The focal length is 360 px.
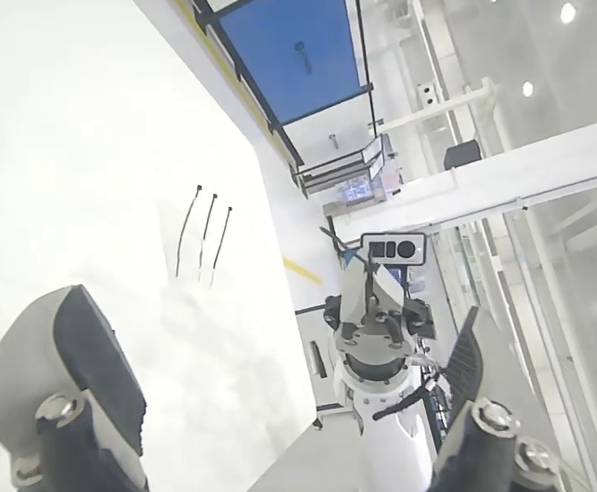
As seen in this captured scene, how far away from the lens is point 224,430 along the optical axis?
360 mm

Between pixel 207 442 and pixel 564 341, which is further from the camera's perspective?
pixel 564 341

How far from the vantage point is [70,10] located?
307mm

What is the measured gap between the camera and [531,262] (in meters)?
4.30

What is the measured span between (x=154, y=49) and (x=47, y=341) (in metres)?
0.46

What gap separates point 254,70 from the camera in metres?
2.16

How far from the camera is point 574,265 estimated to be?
13.243 ft

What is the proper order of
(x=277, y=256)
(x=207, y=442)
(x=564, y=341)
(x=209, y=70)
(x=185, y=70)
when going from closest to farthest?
(x=207, y=442), (x=185, y=70), (x=277, y=256), (x=209, y=70), (x=564, y=341)

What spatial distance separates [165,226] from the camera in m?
0.37

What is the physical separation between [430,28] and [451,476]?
18.135 ft

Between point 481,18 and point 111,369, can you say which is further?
point 481,18

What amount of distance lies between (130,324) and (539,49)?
480.0 centimetres

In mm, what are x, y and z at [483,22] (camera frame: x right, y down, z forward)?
(2069, -2520, 4474)

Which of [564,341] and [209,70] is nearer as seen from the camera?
[209,70]

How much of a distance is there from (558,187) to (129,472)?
11.933 ft

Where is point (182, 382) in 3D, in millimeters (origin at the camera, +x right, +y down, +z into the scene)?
(-110, 129, 319)

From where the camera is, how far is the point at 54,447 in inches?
2.48

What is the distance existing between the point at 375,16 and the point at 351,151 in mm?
2514

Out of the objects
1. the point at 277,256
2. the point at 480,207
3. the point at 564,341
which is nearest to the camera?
the point at 277,256

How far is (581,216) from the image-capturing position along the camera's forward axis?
3809mm

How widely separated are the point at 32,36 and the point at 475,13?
5447mm

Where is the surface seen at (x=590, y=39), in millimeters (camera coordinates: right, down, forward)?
(2491, -1756, 3437)

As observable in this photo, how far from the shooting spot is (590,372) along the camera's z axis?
396.0 centimetres
